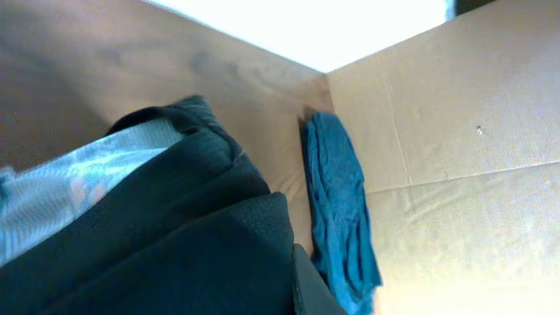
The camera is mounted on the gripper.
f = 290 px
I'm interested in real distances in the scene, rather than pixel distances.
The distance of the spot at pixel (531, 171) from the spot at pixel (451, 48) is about thirty-six centimetres.
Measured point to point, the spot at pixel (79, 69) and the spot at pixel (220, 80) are twenty-three centimetres apart.
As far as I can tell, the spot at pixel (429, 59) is seventy-six centimetres from the camera.
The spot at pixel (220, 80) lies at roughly fifty centimetres from the camera.
